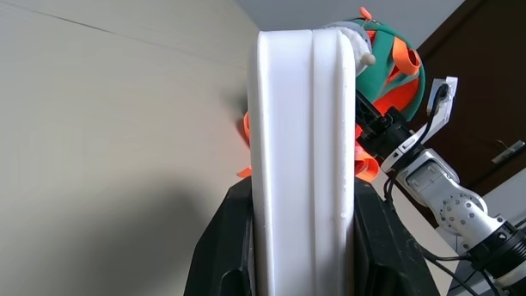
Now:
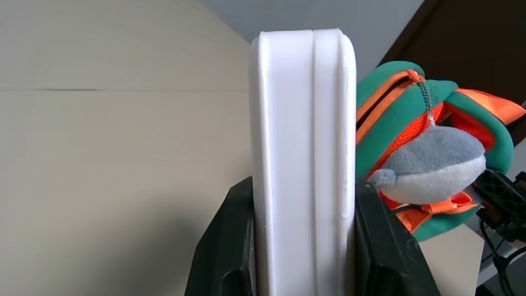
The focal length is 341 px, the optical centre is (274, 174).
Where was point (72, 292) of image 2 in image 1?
[46, 230]
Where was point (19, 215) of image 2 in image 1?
[6, 145]
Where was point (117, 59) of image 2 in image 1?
[131, 20]
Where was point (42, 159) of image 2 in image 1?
[39, 97]
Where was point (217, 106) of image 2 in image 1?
[221, 87]
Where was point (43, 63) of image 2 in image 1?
[56, 5]
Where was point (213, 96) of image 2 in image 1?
[219, 77]
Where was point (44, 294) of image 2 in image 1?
[17, 226]
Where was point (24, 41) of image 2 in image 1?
out of view
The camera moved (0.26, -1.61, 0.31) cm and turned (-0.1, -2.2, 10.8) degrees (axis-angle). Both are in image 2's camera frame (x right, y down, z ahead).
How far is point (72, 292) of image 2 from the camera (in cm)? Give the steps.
Match in image 1: (46, 230)
Lens distortion: small
Without the rotation = (46, 230) rotated by (0.1, 2.2, -10.8) degrees = (78, 268)
Disparity in y = 268 - 292 = -24 px
Pixels from centre = 268 - 174 = 94 px
Depth = (focal length * move down - pixels from centre * move ahead) / disparity = (341 * (-1.61) - 94 * 0.31) / (-24) = (-549.01 - 29.14) / (-24) = -578.15 / (-24) = 24.1 cm
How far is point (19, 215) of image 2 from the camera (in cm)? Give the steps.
Match in image 1: (6, 145)
Lens distortion: small
Without the rotation = (6, 145) rotated by (0.1, 2.2, -10.8) degrees = (26, 193)
Disparity in y = 193 - 215 = -22 px
Pixels from centre = 193 - 174 = 19 px
Depth = (focal length * move down - pixels from centre * move ahead) / disparity = (341 * (-1.61) - 19 * 0.31) / (-22) = (-549.01 - 5.89) / (-22) = -554.9 / (-22) = 25.2 cm
